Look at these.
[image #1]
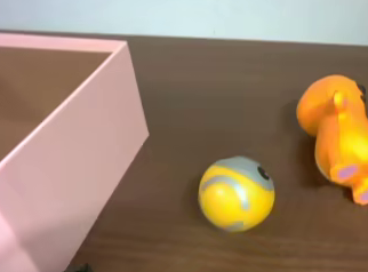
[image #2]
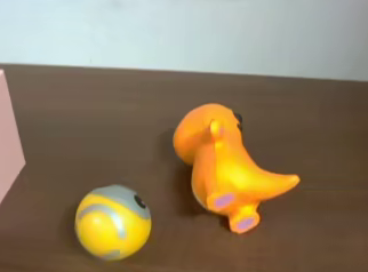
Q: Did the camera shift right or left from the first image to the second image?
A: right
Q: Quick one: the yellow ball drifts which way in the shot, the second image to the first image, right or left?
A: right
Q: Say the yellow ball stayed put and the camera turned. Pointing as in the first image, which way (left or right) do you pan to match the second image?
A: right
